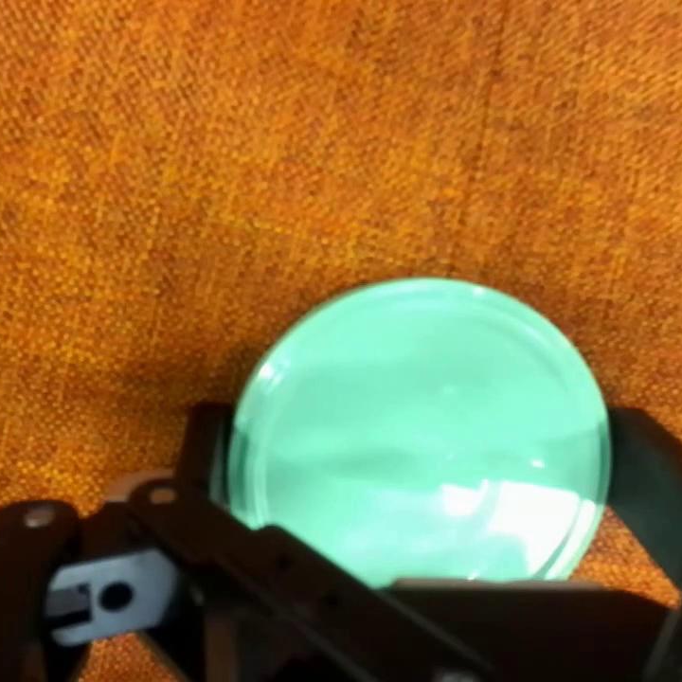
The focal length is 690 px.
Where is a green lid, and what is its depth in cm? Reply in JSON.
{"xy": [419, 456], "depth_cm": 14.9}
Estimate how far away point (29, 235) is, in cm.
15.0
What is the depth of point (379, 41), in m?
0.150
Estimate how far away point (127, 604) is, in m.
0.114
